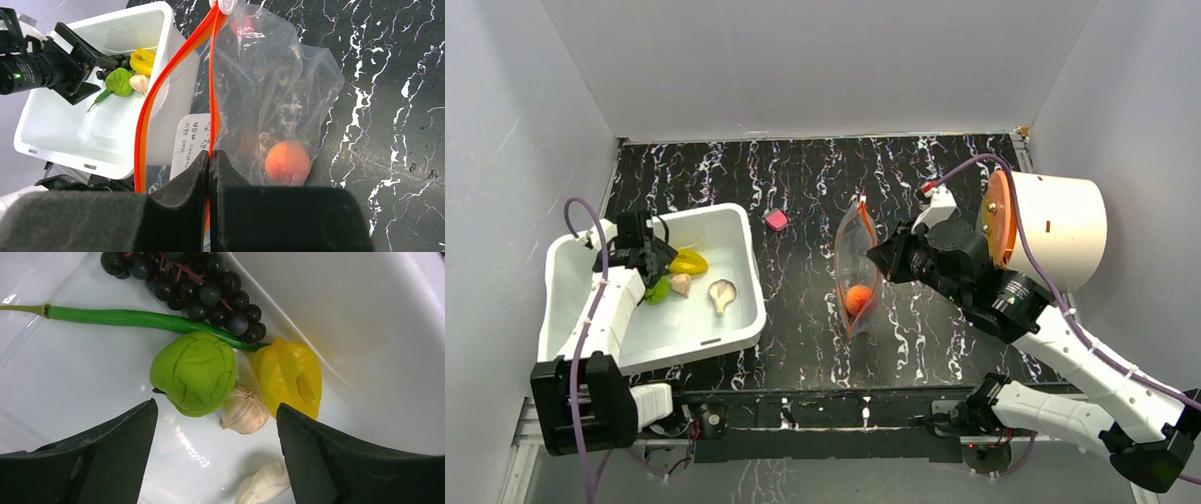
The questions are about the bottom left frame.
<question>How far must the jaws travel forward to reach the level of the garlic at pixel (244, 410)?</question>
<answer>2.4 centimetres</answer>
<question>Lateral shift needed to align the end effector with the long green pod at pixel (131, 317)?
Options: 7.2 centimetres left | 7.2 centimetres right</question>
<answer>7.2 centimetres left</answer>
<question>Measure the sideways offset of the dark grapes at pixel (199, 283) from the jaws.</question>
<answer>1.4 centimetres left</answer>
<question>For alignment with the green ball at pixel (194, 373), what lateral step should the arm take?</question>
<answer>1.5 centimetres left</answer>
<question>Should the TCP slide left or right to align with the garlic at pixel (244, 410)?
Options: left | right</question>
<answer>right</answer>
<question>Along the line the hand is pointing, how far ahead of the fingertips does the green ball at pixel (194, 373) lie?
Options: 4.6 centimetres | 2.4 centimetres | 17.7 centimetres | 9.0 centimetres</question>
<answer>2.4 centimetres</answer>
